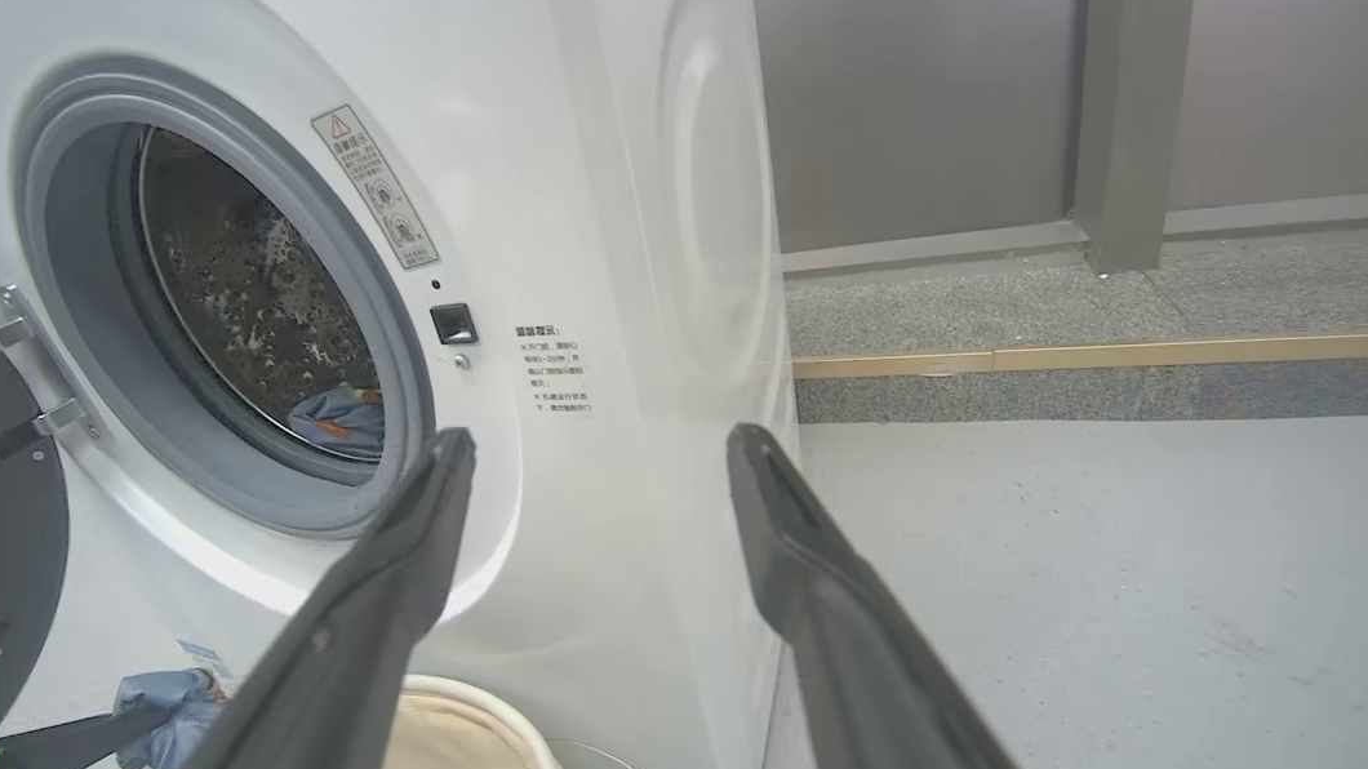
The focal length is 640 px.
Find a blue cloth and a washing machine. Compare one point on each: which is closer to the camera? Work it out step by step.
Blue cloth: pixel (338, 417), depth ~ 55.0 cm
Washing machine: pixel (303, 152), depth ~ 32.1 cm
Depths: 32.1 < 55.0
Answer: washing machine
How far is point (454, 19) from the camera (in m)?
0.25
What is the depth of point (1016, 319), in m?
0.92
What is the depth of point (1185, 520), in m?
0.69
